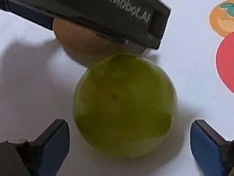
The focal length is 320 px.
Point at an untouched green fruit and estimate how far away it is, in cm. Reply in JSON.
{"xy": [124, 104], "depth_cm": 14.0}
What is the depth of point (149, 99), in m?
0.14
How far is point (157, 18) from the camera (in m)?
0.12
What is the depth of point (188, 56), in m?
0.21
